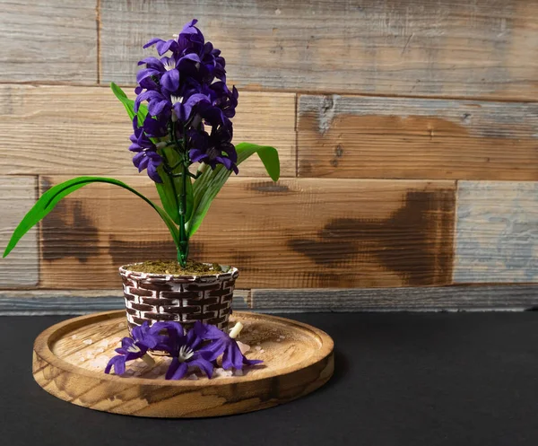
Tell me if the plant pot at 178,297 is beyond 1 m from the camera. nope
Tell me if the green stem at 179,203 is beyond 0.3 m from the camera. yep
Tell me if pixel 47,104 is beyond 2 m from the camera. nope
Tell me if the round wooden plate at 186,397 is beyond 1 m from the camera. nope
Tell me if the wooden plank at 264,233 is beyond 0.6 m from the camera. yep
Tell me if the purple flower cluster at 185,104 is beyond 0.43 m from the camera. yep
